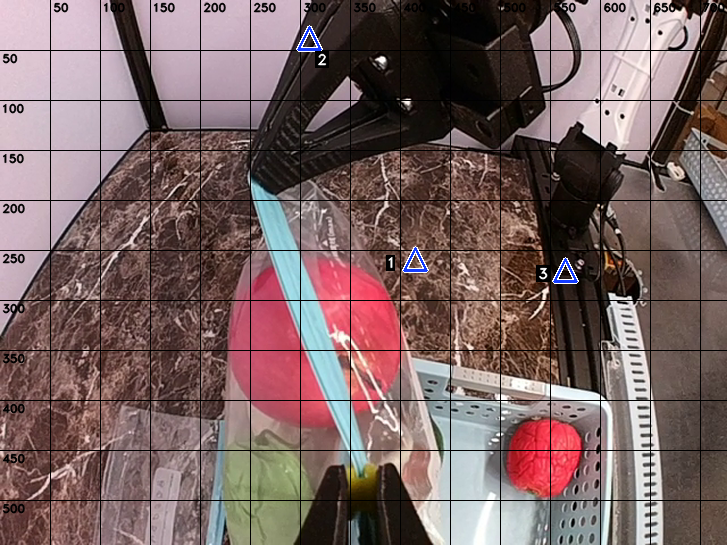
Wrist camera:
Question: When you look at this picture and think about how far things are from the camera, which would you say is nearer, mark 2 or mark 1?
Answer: Mark 2

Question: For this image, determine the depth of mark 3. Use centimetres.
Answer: Roughly 43.8 centimeters

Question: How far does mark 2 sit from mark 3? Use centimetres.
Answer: Roughly 42.8 centimeters

